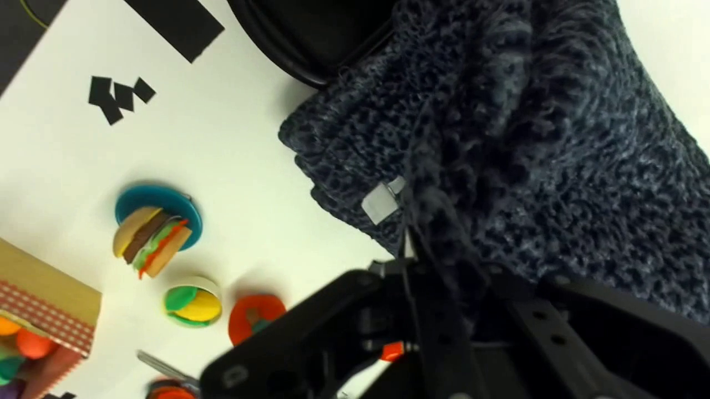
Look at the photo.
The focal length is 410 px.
estimated 3D distance, the round teal plate at <141, 196> to the layered toy hamburger at <151, 241> (m): 0.056
estimated 3D distance, the surface at <88, 240> to the surface at <676, 111> (m): 0.732
estimated 3D distance, the surface at <251, 129> to the surface at <172, 73> (m): 0.094
estimated 3D distance, the surface at <581, 293> to the surface at <18, 298> (m): 0.600
proximity winner the surface at <172, 73> vs the layered toy hamburger at <151, 241>: surface at <172, 73>
the round teal plate at <141, 196> z distance from camera (m): 0.486
greater camera distance (the surface at <581, 293>, the surface at <18, 298>): surface at <18, 298>
camera range to the surface at <326, 249> (m): 0.556
